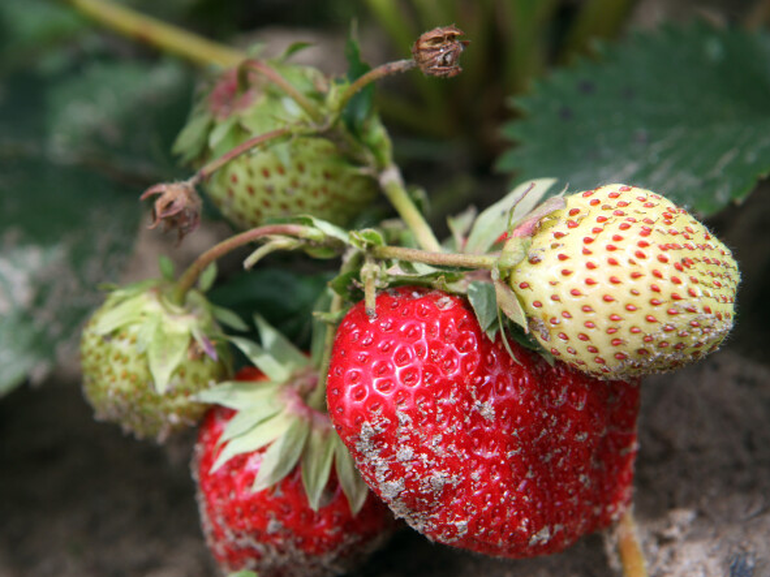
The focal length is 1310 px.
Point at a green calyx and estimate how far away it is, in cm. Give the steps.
Pixel: (284, 421)
Opposite edges: (232, 337), (355, 512)
Size in the image = sqrt((355 - 232)^2 + (512 - 337)^2) = 214 px
Real size: about 2.7 cm
Distance from the camera = focal length * real size / size in the image = 1310 * 2.7 / 214 = 16.5 cm
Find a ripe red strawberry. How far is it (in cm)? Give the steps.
Pixel: (477, 429)
Opposite edges: (336, 348), (623, 509)
Size in the image = sqrt((623 - 336)^2 + (509 - 348)^2) = 329 px
Real size: about 3.8 cm
Distance from the camera = focal length * real size / size in the image = 1310 * 3.8 / 329 = 15.1 cm
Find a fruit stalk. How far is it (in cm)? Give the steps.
Pixel: (232, 246)
Opposite edges: (176, 281), (313, 228)
Size in the image = sqrt((313 - 176)^2 + (281 - 228)^2) = 147 px
Real size: about 1.8 cm
Distance from the camera = focal length * real size / size in the image = 1310 * 1.8 / 147 = 16.0 cm
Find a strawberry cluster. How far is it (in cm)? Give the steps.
Pixel: (404, 340)
Opposite edges: (91, 319), (717, 345)
Size in the image = sqrt((717 - 91)^2 + (345 - 319)^2) = 627 px
Real size: about 7.5 cm
Distance from the camera = focal length * real size / size in the image = 1310 * 7.5 / 627 = 15.7 cm
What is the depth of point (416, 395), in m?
0.15
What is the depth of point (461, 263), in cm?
15.0
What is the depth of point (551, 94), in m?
0.21
